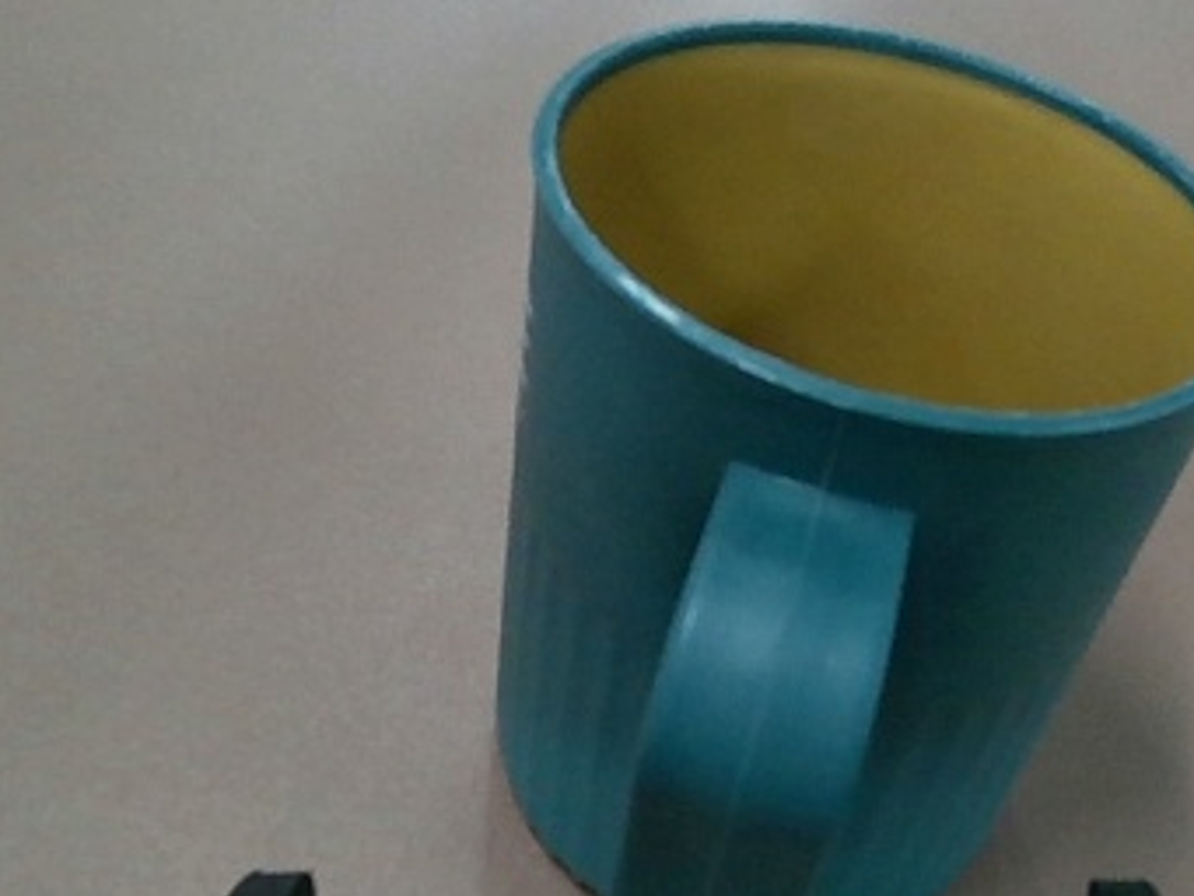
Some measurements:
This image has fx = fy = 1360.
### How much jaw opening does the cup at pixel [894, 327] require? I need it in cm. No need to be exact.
~7 cm

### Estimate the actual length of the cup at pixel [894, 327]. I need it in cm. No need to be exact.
~12 cm

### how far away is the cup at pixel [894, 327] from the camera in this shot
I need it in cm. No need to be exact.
~20 cm

